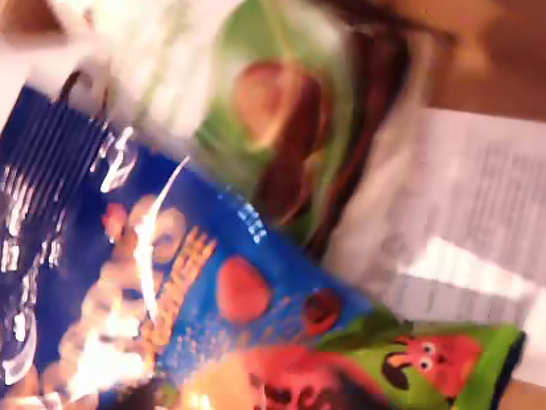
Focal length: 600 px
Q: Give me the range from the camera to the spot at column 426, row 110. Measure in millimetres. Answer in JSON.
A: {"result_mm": 204}
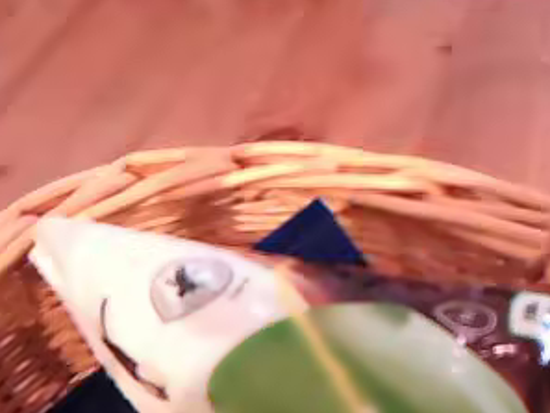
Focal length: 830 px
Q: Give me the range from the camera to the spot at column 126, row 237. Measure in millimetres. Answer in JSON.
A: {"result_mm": 142}
